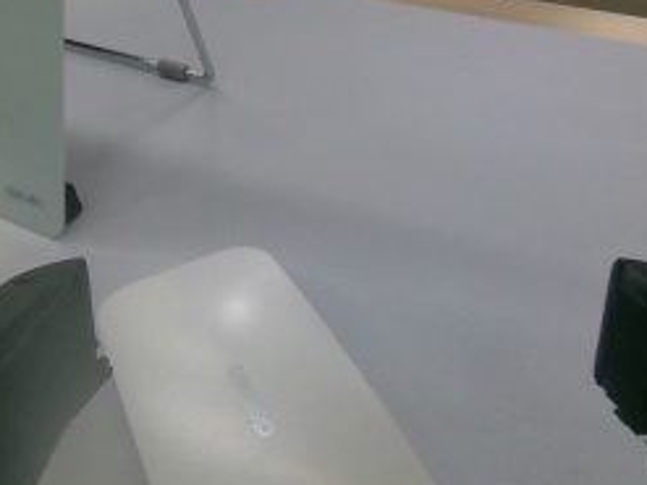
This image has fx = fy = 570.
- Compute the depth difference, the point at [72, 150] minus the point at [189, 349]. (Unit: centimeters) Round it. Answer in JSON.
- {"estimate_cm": 11}
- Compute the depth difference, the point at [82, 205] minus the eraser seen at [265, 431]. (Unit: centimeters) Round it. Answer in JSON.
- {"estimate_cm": 9}
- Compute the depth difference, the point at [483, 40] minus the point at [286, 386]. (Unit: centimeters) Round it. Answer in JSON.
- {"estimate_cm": 21}
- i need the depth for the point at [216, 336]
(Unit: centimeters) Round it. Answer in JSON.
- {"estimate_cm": 18}
